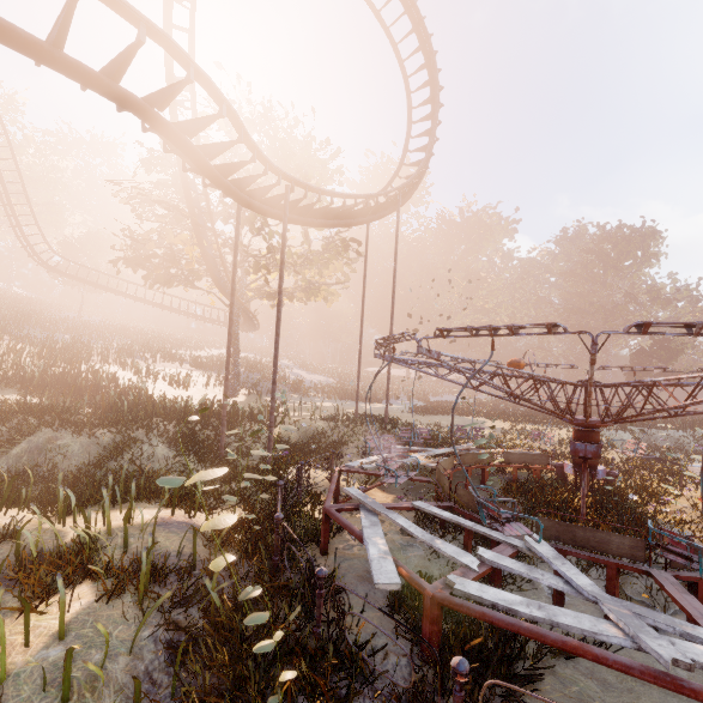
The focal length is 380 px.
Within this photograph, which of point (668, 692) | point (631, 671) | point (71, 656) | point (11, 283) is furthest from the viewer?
point (11, 283)

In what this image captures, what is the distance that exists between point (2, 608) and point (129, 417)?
9993mm

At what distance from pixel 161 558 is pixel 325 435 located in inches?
438

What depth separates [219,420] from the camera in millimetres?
15143

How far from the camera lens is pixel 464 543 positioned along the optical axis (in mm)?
7345

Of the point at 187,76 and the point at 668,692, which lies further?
the point at 187,76

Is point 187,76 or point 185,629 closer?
point 185,629

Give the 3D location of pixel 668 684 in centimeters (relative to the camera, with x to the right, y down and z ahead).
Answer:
(285, 299, 328)

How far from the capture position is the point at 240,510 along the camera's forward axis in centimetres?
975

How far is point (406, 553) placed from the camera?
739 centimetres

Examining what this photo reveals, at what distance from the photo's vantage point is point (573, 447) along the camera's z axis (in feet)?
27.8

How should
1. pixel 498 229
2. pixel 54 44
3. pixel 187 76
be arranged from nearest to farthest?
1. pixel 54 44
2. pixel 187 76
3. pixel 498 229

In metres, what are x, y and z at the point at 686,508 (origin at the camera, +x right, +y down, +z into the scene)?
(9.16, 4.30, 10.14)

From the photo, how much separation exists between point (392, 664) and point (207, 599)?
9.54ft

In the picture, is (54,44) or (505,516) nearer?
(505,516)

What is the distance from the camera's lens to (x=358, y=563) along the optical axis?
268 inches

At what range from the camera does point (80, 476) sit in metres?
10.9

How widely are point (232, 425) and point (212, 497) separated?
5650 mm

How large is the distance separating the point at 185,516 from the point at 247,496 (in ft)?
6.48

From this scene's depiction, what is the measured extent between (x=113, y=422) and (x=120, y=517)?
644 cm

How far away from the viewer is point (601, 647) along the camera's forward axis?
545 cm

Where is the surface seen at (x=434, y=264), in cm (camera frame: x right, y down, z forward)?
(1548, -1620, 7185)

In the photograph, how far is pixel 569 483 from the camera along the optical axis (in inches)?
460
